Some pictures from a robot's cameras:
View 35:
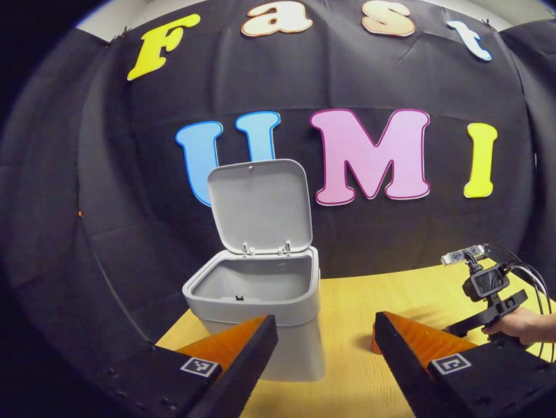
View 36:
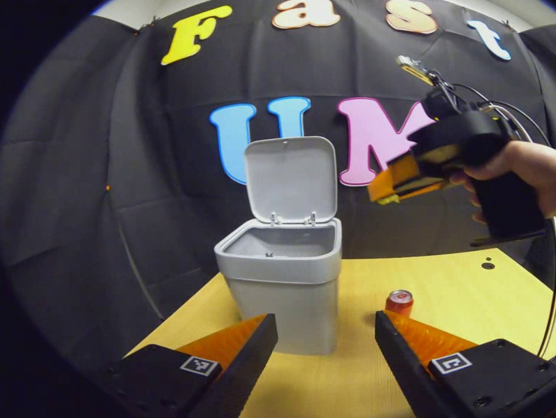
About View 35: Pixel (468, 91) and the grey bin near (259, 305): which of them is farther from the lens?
pixel (468, 91)
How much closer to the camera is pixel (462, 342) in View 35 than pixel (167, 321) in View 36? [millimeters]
464
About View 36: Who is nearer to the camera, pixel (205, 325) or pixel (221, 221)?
pixel (205, 325)
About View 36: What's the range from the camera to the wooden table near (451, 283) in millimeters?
507
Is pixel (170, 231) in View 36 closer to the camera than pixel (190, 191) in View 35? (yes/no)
no
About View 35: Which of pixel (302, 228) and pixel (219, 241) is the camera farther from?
pixel (219, 241)
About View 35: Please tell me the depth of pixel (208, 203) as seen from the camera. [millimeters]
698
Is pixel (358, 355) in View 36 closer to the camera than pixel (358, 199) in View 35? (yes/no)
yes
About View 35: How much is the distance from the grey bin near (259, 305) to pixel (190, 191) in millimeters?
552
